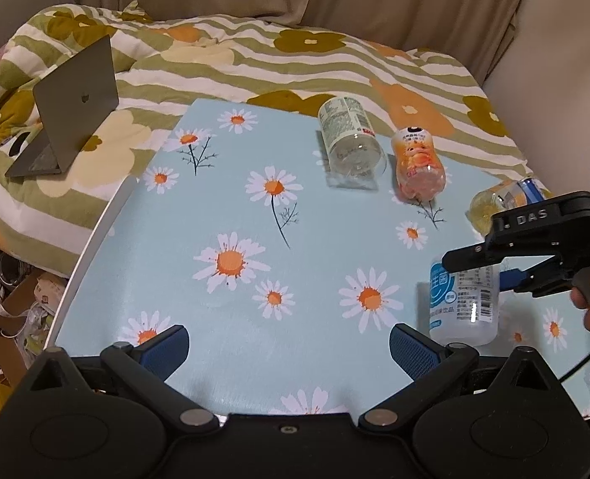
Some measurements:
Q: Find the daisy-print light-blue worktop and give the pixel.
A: (220, 201)
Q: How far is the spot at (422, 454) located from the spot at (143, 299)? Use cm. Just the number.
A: 25
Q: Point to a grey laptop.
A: (69, 109)
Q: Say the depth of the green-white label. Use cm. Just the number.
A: 33
